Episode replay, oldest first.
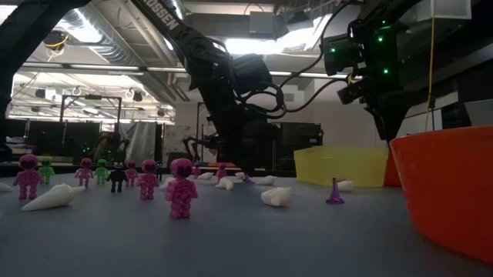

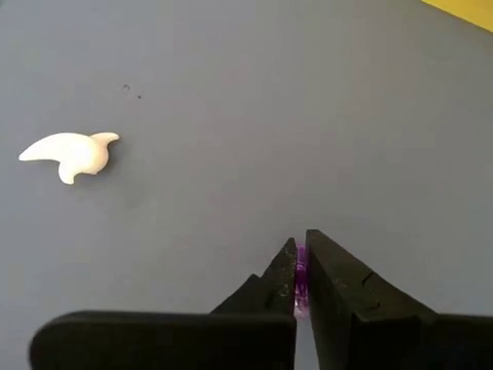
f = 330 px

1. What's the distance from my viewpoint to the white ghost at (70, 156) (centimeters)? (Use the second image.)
12.6
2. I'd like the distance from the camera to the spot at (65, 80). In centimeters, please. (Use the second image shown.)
14.3
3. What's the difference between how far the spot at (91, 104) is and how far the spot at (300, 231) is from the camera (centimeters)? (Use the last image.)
2.0
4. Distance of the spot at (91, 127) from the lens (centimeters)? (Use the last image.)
13.7
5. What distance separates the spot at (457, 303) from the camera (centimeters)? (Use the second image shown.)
10.8
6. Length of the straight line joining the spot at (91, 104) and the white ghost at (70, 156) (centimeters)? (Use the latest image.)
2.6
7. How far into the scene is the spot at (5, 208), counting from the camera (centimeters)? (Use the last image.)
13.4
